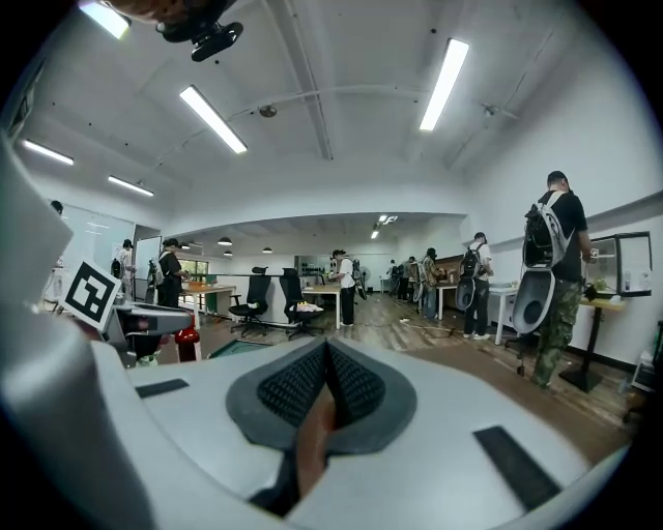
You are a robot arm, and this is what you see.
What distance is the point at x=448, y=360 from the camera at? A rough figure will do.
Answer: 0.4 m
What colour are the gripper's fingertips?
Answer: Black
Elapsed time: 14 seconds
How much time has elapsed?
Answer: 14 seconds have elapsed.
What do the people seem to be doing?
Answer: Working at tables
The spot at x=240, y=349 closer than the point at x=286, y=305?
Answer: Yep
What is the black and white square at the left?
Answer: A printed square marker
